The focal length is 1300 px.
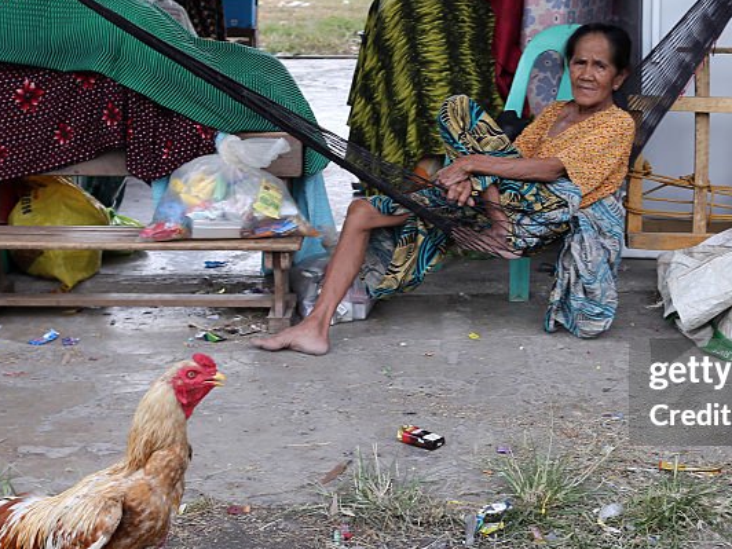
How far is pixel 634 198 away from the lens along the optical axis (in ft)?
16.0

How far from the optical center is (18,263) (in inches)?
201

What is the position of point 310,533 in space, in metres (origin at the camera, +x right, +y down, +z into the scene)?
(-0.13, 0.60, 3.04)

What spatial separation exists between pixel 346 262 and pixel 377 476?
125 centimetres

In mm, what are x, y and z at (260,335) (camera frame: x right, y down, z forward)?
(-353, 204, 4457)

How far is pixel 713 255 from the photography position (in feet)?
14.2

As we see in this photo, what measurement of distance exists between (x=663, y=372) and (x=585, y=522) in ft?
3.66

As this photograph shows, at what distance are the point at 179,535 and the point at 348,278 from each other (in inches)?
57.9

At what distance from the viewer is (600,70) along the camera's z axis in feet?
13.4

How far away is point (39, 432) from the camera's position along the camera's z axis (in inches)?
143

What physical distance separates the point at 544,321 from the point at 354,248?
28.0 inches

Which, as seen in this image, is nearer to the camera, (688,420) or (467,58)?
(688,420)

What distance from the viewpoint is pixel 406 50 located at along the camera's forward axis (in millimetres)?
4911

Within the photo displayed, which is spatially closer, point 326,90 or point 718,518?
point 718,518

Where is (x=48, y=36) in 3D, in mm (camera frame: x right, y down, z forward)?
(-1078, -814, 4533)

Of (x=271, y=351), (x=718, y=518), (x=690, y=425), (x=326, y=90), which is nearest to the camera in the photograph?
(x=718, y=518)

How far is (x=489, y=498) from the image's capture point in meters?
3.18

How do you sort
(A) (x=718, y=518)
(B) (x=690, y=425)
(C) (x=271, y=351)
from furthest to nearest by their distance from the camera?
(C) (x=271, y=351)
(B) (x=690, y=425)
(A) (x=718, y=518)

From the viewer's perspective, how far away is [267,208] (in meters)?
4.41

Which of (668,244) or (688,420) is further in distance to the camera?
(668,244)

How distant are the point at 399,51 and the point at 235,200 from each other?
941 mm

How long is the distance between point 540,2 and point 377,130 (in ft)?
2.86

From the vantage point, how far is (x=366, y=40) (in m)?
5.06
